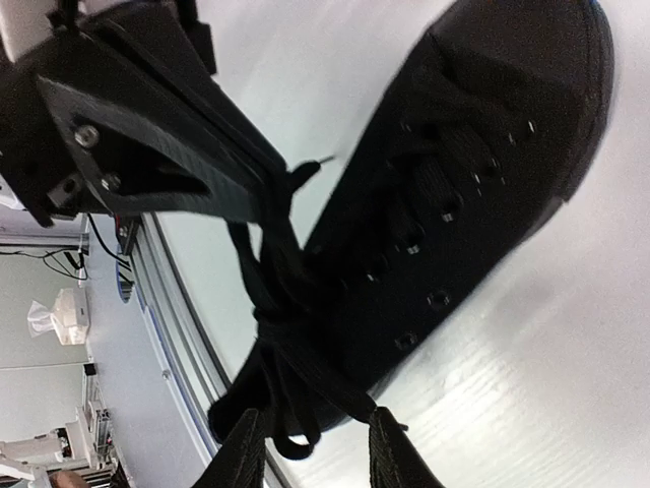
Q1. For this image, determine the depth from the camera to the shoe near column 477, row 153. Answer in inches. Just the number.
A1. 3.8

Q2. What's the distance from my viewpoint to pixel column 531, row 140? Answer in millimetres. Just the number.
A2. 87

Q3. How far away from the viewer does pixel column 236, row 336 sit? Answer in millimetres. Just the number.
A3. 265

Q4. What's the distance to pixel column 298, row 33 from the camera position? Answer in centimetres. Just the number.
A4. 22.4

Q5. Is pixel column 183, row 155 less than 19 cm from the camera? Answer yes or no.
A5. yes

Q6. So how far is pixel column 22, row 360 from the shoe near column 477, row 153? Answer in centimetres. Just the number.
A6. 195.3

